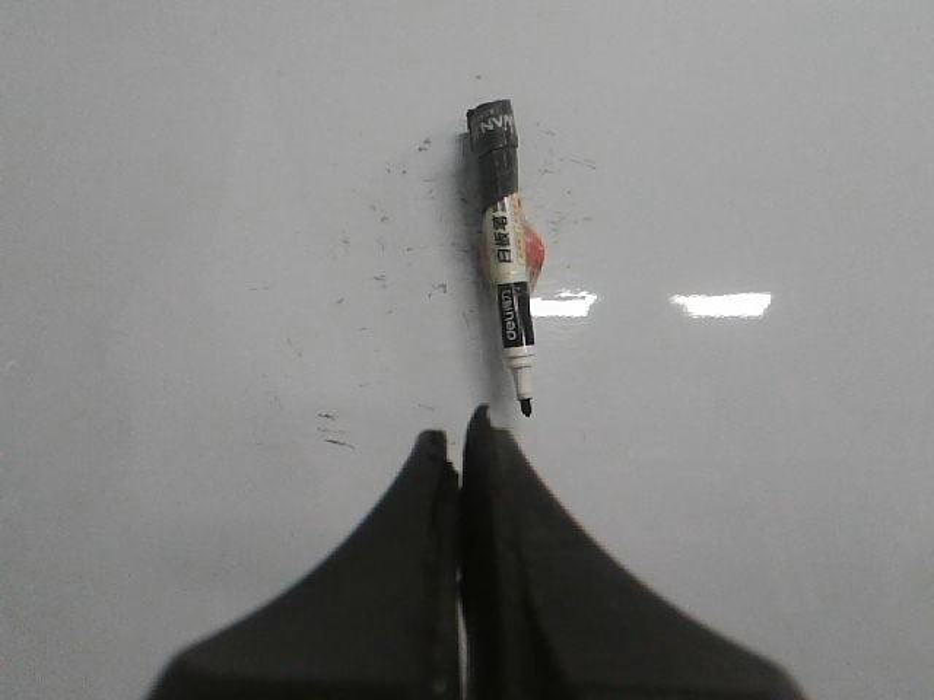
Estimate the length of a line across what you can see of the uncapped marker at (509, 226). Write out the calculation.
True size ≈ 13.9 cm
Endpoints: (494, 101), (532, 404)
Apparent size = √((532 − 494)² + (404 − 101)²) = 305 px
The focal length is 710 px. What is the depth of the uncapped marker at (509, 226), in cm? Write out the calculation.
Distance = focal length × true size / apparent size = 710 × 13.9 / 305 = 32.4 cm
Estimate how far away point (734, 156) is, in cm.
34.1
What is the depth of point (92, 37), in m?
0.356
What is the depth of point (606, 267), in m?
0.341
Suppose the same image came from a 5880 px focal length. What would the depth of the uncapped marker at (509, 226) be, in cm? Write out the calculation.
Distance = focal length × true size / apparent size = 5880 × 13.9 / 305 = 268.0 cm
